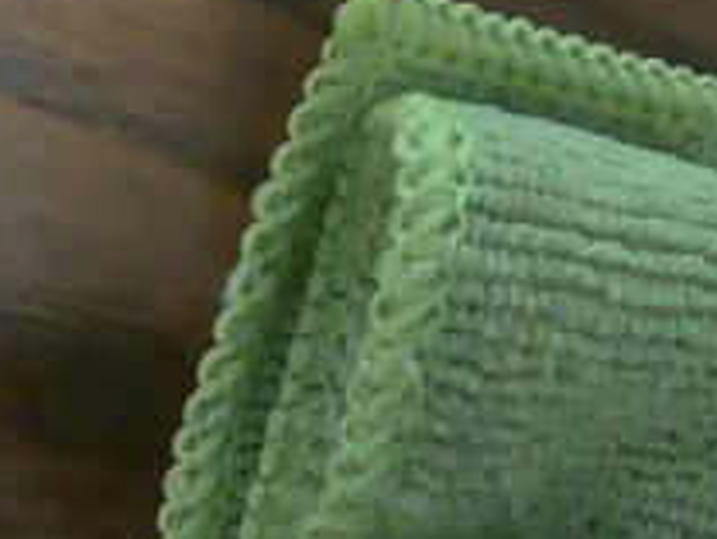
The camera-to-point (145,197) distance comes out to 8.8 cm.
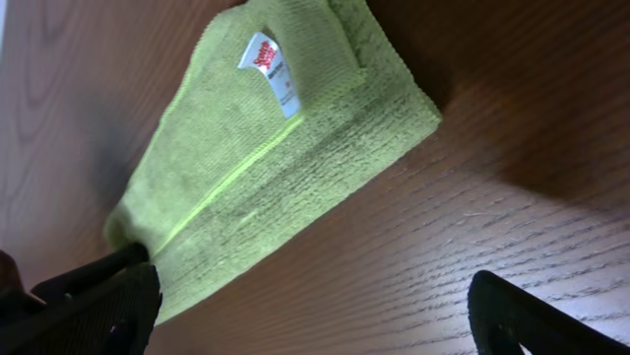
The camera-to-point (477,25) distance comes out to 12.0 cm.
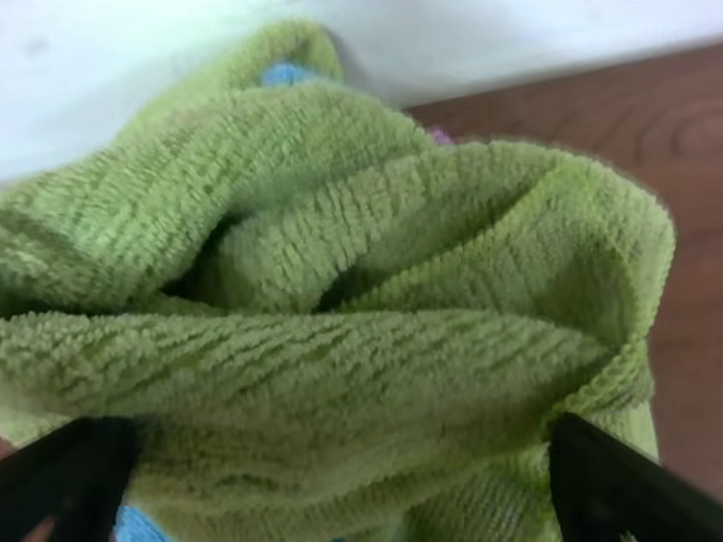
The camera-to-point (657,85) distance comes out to 27.9 cm.
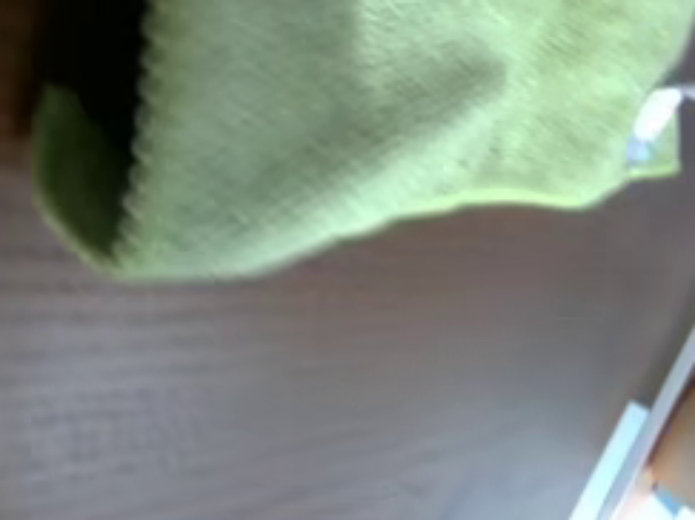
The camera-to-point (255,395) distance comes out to 19.1 cm.
